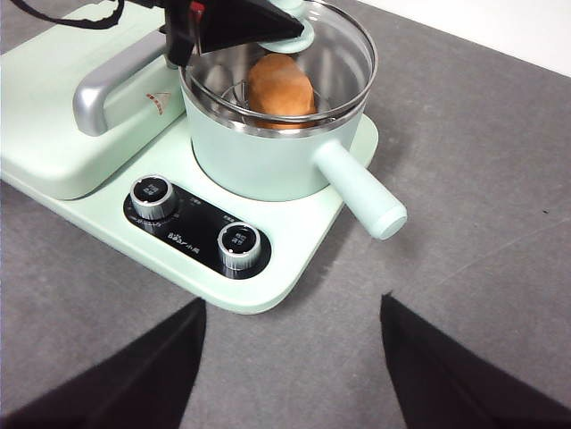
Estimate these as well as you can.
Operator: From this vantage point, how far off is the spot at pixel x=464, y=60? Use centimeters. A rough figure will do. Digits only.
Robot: 61
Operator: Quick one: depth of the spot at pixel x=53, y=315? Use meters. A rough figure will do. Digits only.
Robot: 0.34
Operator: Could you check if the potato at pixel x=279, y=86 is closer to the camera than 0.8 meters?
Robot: Yep.
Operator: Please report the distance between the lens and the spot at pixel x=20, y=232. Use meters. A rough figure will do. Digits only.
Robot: 0.38
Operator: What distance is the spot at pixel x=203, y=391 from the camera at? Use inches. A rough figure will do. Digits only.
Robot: 12
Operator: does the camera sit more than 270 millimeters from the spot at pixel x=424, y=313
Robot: Yep.
